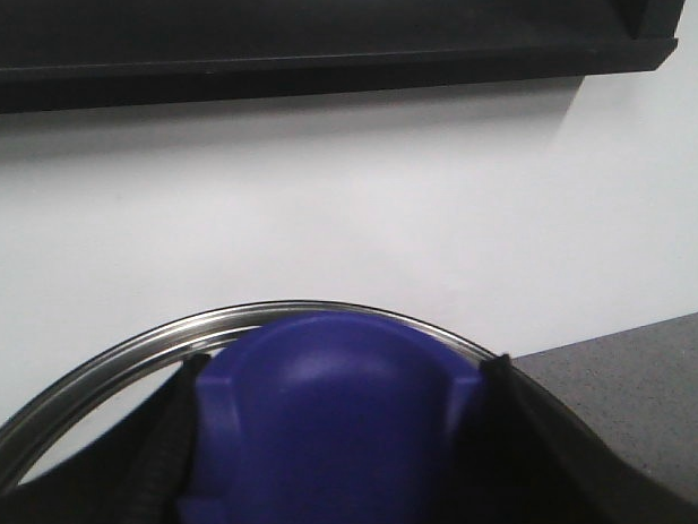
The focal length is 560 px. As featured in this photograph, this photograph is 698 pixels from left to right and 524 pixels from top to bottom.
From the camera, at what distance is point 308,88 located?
1.020 ft

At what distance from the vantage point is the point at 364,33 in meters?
0.32

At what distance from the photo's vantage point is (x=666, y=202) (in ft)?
1.81

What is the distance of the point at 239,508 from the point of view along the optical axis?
9.8 cm

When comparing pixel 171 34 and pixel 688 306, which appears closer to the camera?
pixel 171 34

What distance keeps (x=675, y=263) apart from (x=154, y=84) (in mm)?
561

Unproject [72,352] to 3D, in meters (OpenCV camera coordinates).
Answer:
(-0.196, 0.064, 0.404)

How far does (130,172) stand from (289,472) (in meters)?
0.30

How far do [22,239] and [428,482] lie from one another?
0.34m

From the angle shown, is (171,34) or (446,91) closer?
(171,34)

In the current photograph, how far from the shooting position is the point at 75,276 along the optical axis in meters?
0.38

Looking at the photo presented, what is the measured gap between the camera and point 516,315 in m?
0.56

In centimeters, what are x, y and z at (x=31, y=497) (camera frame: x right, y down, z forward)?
(-3.6, 2.7, 6.5)

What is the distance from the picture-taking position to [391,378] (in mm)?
112

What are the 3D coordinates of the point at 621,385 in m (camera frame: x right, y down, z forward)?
(0.262, 0.118, 0.546)

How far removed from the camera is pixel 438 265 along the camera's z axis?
0.49m

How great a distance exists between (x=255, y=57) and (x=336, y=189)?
14.0cm

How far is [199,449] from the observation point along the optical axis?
84 millimetres

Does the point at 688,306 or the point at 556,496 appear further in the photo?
the point at 688,306

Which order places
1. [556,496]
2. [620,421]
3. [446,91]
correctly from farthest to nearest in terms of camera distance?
[620,421] → [446,91] → [556,496]

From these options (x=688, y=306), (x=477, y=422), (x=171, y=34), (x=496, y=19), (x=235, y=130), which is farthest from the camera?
(x=688, y=306)

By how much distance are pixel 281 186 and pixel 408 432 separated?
0.31 metres

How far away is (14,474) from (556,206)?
18.31 inches
